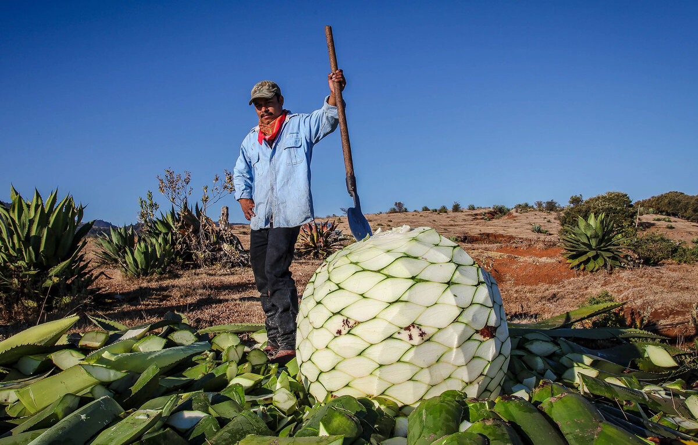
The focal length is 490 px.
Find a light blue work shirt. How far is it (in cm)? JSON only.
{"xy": [282, 169], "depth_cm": 314.8}
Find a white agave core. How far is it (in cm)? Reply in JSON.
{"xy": [402, 320], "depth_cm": 154.1}
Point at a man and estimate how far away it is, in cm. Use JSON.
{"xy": [279, 199], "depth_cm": 309.7}
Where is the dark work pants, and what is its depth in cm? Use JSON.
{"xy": [276, 282], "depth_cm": 299.7}
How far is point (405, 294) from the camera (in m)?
1.560
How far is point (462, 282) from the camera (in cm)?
161.1
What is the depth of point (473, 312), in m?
1.584
